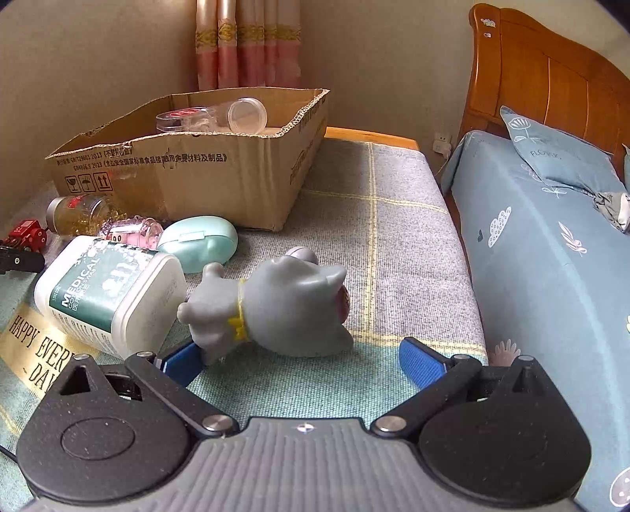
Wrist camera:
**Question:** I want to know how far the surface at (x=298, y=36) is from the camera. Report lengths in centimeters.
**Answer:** around 82.4 centimeters

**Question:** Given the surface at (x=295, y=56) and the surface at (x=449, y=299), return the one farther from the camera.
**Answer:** the surface at (x=295, y=56)

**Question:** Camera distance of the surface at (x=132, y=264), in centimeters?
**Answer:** around 13.7 centimeters

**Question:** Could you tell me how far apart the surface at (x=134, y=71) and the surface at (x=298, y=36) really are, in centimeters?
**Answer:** around 67.1 centimeters

